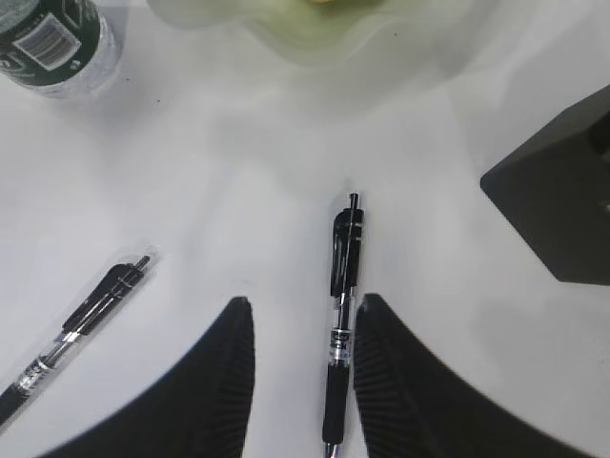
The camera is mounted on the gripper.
For the log: distance between the surface at 510,213 and the surface at 48,262 (inches)? No need to be exact.
=> 10 inches.
Check whether the distance from the camera to the surface at 118,284 exceeds 5.5 inches. (Y/N)
=> Y.
Tell me the distance from the viewpoint to the surface at 173,131. (Unit: inches) No need to be exact.
=> 11 inches.
